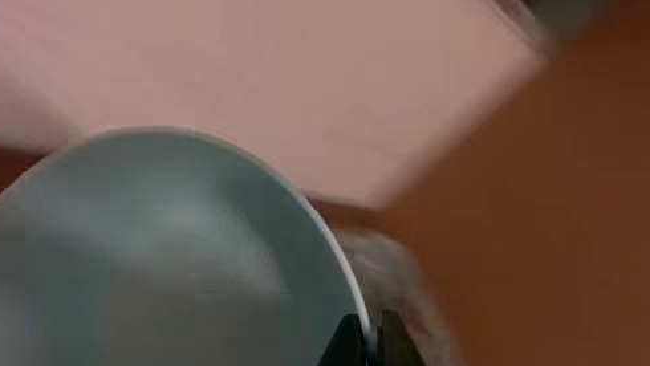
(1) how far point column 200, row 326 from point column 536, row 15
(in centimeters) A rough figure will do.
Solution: Somewhere around 57 centimetres.
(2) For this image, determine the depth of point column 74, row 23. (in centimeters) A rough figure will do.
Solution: Estimated at 34 centimetres.
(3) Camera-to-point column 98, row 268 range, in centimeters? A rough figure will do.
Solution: Somewhere near 15 centimetres.
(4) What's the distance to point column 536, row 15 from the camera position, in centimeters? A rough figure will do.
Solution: Roughly 54 centimetres.
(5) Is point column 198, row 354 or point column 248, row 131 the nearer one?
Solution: Point column 198, row 354 is closer to the camera.
